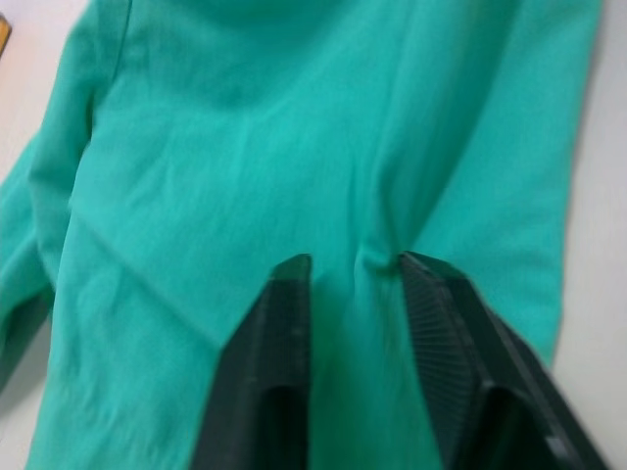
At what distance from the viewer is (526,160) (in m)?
0.091

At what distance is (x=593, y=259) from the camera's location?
3.38 inches

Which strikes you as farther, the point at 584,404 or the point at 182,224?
the point at 182,224

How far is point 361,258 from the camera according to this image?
3.98 inches

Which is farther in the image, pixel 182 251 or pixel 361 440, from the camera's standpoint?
pixel 182 251

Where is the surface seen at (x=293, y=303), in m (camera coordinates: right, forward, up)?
(-0.004, 0.075, -0.014)

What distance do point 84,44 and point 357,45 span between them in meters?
0.129

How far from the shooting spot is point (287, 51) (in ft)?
0.452

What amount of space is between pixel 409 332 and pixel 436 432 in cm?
2.3

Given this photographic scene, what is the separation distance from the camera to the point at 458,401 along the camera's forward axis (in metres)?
0.064

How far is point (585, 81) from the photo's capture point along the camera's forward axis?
9.1cm

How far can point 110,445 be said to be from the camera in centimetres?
11.4

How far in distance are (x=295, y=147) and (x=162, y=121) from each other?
2.64 inches

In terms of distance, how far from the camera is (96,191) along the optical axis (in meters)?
0.148

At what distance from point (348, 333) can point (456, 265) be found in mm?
31

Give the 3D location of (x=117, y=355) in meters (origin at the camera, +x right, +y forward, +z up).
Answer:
(-0.062, 0.120, -0.039)

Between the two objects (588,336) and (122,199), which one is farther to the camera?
(122,199)

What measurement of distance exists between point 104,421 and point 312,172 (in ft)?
0.325

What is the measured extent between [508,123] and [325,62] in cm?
6.1

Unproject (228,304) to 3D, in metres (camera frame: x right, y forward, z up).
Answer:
(-0.024, 0.109, -0.020)

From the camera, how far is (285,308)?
74 millimetres
